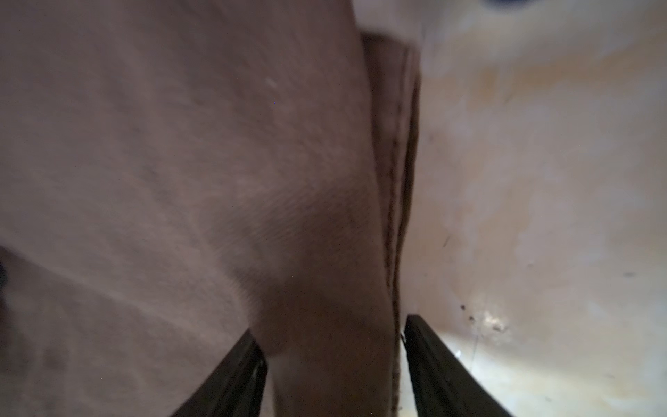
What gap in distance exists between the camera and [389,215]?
0.098 metres

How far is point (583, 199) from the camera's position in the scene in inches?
3.15

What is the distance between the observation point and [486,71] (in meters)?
0.083

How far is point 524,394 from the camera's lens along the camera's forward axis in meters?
0.094

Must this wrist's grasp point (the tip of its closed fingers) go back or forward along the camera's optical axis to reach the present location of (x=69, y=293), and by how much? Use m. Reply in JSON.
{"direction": "forward", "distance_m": 0.027}

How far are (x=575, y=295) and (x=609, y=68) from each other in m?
0.071

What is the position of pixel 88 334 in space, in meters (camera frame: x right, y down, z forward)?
(-0.132, 0.065, 0.126)

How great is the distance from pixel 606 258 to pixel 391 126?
86 millimetres

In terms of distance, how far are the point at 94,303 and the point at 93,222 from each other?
0.048 meters

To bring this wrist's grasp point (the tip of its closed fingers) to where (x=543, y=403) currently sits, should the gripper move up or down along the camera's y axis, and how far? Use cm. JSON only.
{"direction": "down", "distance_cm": 2.2}

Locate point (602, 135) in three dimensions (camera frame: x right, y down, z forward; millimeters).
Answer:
(88, -22, 76)

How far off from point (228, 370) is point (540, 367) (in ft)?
0.379

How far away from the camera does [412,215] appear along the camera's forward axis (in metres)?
0.097

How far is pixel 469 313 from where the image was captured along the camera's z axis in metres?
0.096

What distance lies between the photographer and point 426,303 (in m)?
0.101

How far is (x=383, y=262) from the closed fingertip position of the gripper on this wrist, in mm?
36

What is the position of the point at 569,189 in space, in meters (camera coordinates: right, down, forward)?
(0.082, -0.005, 0.081)

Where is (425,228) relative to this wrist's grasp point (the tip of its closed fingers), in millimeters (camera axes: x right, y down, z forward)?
(37, -42, 1)

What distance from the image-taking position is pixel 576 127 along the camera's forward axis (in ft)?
0.255

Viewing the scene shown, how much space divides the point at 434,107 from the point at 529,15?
0.038 meters

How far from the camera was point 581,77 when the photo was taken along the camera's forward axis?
0.076 m

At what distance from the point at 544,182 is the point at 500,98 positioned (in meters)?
0.032
